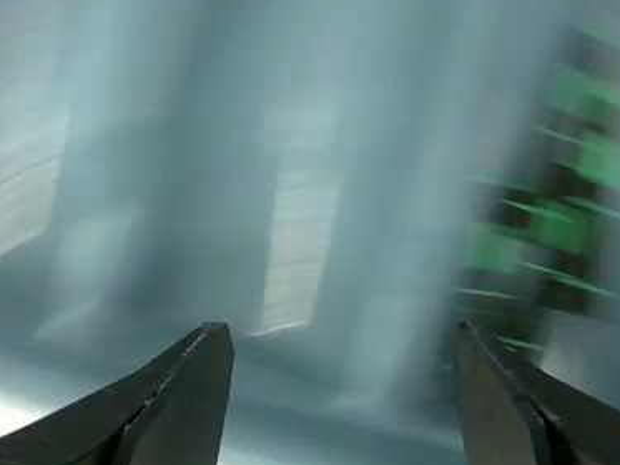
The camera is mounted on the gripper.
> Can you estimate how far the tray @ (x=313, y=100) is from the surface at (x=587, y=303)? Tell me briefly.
The distance is about 0.152 m.
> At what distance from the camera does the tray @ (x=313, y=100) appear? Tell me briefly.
0.292 m or so.
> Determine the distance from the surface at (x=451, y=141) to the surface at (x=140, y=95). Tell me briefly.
They're about 0.138 m apart.
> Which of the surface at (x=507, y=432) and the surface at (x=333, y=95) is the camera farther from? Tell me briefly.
The surface at (x=333, y=95) lies farther out.
